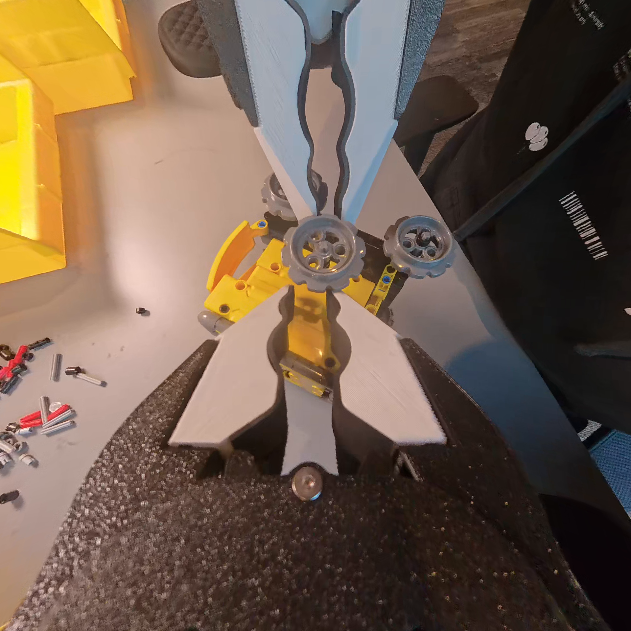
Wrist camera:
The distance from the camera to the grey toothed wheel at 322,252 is 12.7 centimeters.
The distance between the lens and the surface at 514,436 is 23.7 centimeters.
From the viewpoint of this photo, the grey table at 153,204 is 29.6 centimeters away.
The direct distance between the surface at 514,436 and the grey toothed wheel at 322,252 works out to 24.8 centimeters.
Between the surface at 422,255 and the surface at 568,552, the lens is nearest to the surface at 422,255.
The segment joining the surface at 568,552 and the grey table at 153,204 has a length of 48.8 centimeters.
